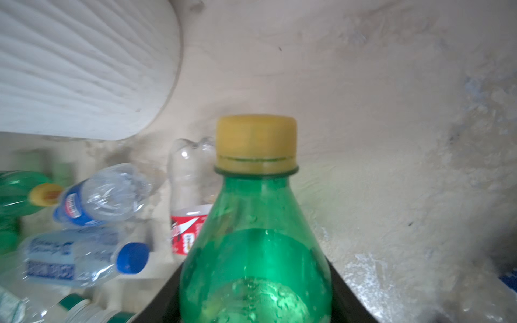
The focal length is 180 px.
How far am I from the bottle located at (106, 199), measured at the fingertips?
Options: 4.6 cm | 17.9 cm | 9.1 cm
17.9 cm
